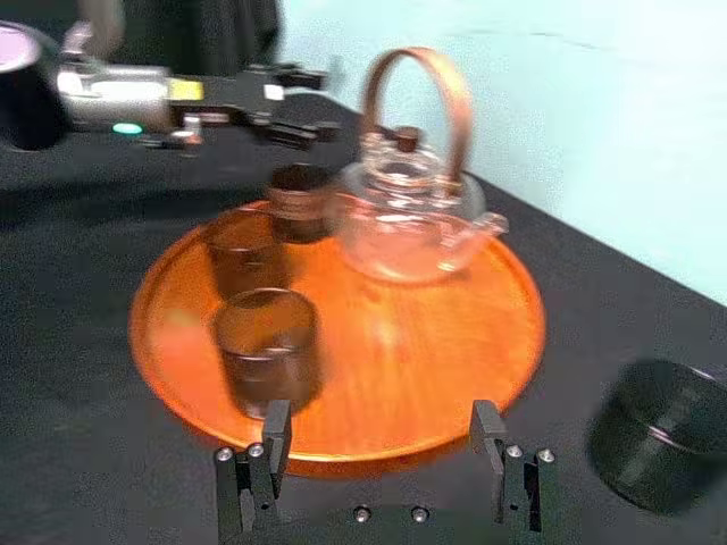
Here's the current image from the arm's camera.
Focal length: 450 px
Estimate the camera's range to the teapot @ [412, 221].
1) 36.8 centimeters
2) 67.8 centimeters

1

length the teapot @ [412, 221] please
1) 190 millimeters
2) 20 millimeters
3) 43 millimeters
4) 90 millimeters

1

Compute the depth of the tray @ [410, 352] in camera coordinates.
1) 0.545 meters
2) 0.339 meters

2

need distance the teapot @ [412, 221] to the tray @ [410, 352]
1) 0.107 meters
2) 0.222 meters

1

